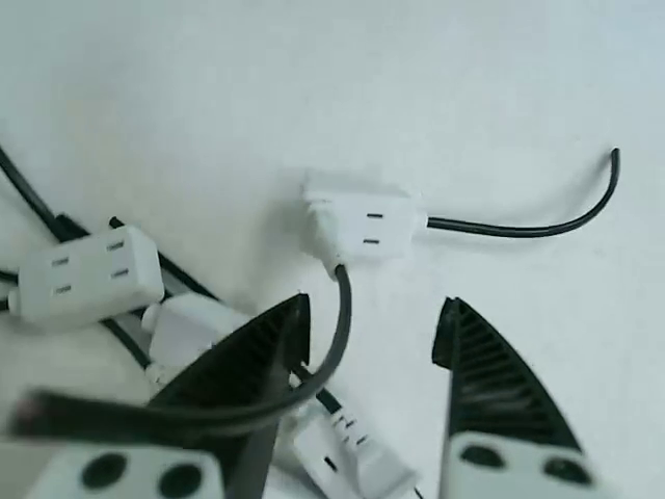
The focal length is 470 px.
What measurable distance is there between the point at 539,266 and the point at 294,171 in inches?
4.97

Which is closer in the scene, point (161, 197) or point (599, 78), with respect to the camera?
point (161, 197)

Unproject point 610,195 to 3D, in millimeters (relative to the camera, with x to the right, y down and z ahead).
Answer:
(141, -24, 236)

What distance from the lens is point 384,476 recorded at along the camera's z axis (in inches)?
6.77

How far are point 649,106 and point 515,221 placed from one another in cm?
10.3

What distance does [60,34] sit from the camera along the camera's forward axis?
0.766 feet

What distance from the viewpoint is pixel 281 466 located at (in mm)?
190

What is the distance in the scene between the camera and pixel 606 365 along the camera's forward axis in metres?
0.22

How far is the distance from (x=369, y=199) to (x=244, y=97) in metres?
0.09

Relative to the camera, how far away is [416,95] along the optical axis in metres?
0.24

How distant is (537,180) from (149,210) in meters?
0.19

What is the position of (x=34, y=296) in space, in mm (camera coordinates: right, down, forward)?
(-113, 20, 183)

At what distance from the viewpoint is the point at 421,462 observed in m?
0.20

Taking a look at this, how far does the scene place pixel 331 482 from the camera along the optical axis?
18.0 centimetres

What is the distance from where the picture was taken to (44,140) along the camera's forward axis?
221 mm

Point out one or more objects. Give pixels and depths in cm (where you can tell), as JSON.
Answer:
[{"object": "tabletop", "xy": [499, 84], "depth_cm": 24.7}, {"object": "double socket", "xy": [89, 272], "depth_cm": 18.2}, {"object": "black cord", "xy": [316, 377]}, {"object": "white two-slot socket", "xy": [366, 226], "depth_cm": 19.9}]

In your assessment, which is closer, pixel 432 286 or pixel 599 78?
pixel 432 286
